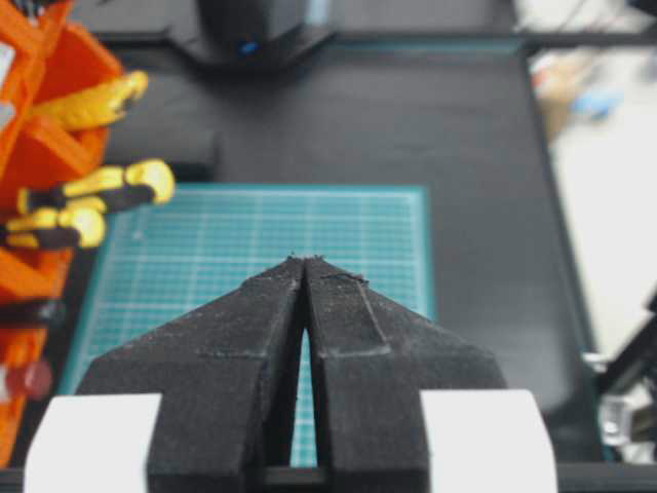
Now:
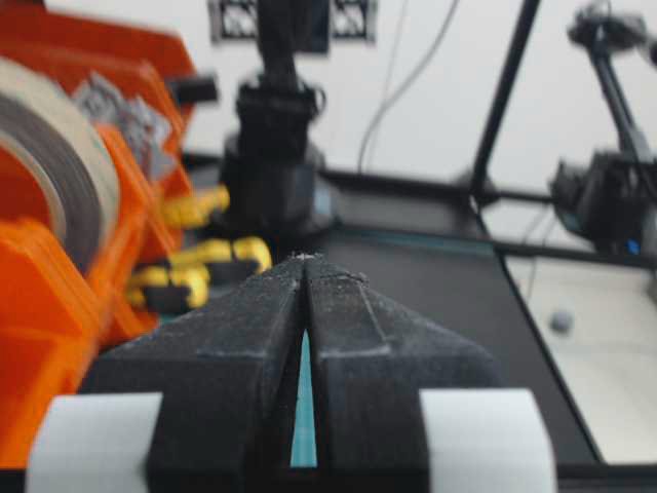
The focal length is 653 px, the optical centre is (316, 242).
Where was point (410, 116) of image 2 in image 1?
out of view
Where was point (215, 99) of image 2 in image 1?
out of view
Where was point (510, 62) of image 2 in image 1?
out of view
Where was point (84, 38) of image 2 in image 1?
out of view
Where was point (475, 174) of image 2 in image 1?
out of view
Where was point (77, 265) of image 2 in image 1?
out of view
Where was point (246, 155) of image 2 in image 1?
out of view
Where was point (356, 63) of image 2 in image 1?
out of view
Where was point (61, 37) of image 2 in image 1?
out of view
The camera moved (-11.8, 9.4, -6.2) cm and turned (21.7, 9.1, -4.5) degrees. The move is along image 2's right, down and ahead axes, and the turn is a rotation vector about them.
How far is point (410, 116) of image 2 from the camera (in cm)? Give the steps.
Match in image 1: out of view, so can't triangulate
Depth ≈ 176.6 cm
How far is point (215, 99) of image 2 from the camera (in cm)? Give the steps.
Match in image 1: out of view, so can't triangulate
Depth ≈ 44.6 cm
